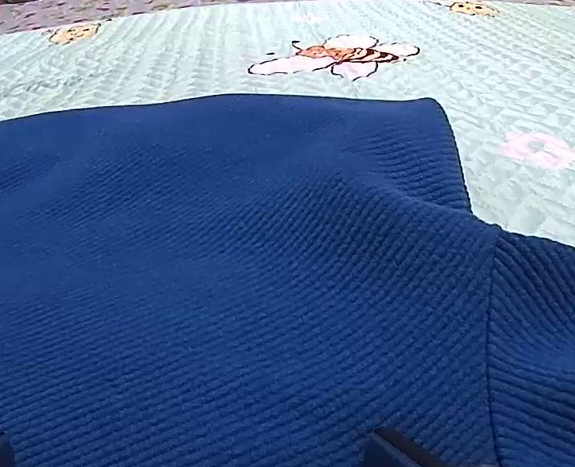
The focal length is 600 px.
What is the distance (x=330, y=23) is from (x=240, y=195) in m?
0.539

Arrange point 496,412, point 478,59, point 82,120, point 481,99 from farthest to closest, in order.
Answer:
point 478,59 → point 481,99 → point 82,120 → point 496,412

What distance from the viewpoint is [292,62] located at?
1.733 feet

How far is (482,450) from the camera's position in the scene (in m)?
0.139

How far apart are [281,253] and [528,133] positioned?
0.220 m

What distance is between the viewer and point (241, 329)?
6.98 inches

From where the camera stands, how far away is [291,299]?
18.7cm

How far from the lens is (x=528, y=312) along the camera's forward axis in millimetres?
170

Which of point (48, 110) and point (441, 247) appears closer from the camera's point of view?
point (441, 247)

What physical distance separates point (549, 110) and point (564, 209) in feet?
0.518

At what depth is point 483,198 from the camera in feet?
0.894

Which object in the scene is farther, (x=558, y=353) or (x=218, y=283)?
(x=218, y=283)

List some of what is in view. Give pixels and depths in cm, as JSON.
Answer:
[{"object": "bed", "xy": [555, 94], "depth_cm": 43.1}, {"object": "blue sweater", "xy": [153, 295], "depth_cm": 19.2}]

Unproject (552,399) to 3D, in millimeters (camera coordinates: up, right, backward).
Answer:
(-41, 71, -143)

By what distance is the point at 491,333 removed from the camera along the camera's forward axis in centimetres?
16.5

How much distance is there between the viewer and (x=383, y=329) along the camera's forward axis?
0.172m

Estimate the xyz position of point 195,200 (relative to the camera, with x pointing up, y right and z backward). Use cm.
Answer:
(1.3, -3.6, -23.6)

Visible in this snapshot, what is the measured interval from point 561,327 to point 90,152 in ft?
0.714
